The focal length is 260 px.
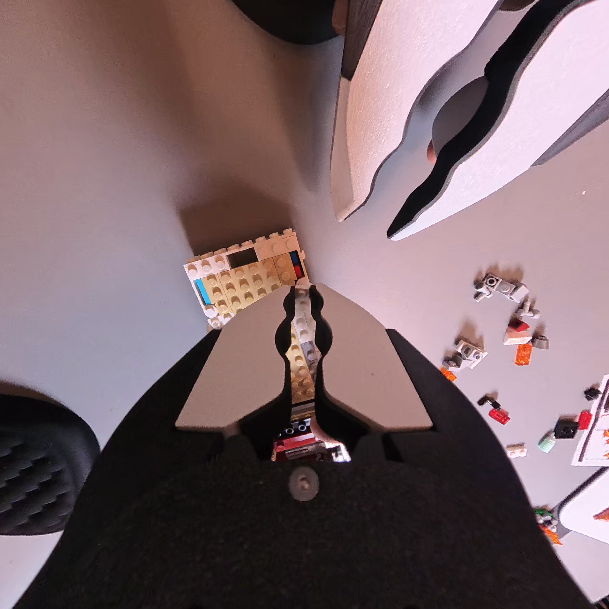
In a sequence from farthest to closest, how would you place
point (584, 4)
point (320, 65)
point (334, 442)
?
point (334, 442) → point (320, 65) → point (584, 4)

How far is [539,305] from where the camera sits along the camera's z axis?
0.181 m

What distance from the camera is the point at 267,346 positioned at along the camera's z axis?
88 millimetres

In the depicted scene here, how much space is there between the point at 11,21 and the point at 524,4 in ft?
0.729

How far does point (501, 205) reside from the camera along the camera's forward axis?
6.18 inches

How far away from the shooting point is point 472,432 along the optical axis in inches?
2.45

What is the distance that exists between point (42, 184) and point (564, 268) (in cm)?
32.5

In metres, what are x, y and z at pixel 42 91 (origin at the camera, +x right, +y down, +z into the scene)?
(-0.132, -0.107, 0.128)

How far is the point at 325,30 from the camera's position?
12.0 cm

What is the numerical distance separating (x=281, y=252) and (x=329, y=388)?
0.292ft

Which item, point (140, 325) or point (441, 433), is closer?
point (441, 433)

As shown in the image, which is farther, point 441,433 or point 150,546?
point 441,433

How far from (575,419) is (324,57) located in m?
0.326

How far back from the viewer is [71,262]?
0.157 meters

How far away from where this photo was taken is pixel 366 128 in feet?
0.283

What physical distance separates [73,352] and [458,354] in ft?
0.903

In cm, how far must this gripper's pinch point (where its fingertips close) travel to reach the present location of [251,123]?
9.3

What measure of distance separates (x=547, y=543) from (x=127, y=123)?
21.4cm

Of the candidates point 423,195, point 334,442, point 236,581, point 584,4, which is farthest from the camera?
point 334,442

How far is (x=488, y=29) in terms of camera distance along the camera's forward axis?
128 millimetres

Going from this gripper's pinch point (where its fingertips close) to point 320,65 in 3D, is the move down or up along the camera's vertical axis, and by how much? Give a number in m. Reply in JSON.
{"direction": "up", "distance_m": 0.113}

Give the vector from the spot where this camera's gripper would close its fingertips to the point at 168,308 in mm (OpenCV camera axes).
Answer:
(-90, 11, 25)

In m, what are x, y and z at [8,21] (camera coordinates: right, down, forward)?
(-0.138, -0.132, 0.119)

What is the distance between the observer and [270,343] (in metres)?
0.089

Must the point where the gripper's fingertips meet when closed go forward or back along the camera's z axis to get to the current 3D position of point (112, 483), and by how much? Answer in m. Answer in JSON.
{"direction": "back", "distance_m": 0.091}

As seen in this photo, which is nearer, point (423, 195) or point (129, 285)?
point (423, 195)

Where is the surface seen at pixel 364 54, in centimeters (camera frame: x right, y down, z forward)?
(1.7, -7.0, 7.2)
